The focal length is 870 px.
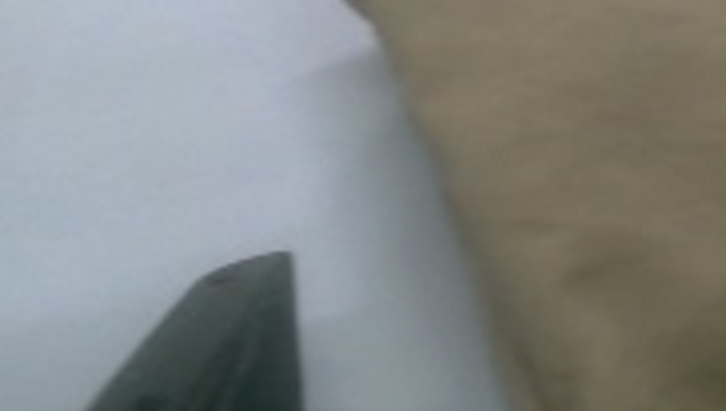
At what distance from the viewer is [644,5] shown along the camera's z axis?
0.101 meters

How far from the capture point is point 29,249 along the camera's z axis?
0.405 feet

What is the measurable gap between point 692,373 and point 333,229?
5.5 cm

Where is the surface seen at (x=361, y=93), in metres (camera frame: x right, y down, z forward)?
(0.000, -0.017, 0.135)

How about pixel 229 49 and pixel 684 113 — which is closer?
pixel 684 113

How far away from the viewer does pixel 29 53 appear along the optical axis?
0.142 metres

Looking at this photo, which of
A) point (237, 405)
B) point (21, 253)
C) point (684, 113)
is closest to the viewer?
point (237, 405)

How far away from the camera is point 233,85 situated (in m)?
0.137

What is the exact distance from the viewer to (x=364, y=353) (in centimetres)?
11.3

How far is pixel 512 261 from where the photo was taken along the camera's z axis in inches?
3.56

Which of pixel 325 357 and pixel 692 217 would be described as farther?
pixel 325 357

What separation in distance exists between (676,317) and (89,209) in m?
0.081

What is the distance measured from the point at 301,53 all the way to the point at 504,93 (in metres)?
0.051

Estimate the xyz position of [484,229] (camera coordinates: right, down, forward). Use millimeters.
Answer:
(13, 3, 92)

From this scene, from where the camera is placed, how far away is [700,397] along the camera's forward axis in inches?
3.36

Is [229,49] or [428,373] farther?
[229,49]

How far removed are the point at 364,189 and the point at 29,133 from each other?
5.0 centimetres

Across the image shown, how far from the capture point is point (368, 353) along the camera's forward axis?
0.113 meters

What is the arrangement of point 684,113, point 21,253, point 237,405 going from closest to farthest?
point 237,405
point 684,113
point 21,253

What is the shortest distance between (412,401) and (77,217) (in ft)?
0.176

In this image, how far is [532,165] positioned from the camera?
94 mm

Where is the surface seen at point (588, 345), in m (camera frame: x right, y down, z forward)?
(0.023, 0.014, 0.087)
